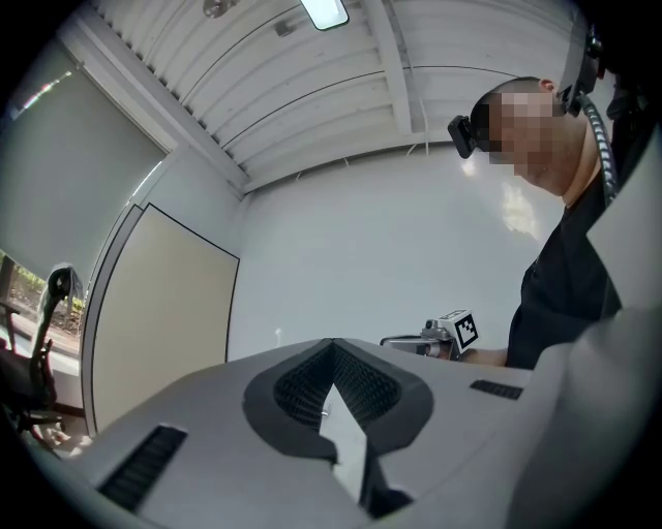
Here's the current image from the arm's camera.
less depth (the spot at pixel (x=437, y=162) vs the spot at pixel (x=213, y=232)): The spot at pixel (x=437, y=162).
the spot at pixel (x=439, y=162) camera range: 1.04 m.
the spot at pixel (x=437, y=162) to the spot at pixel (x=213, y=232) straight line: 2.33 m.
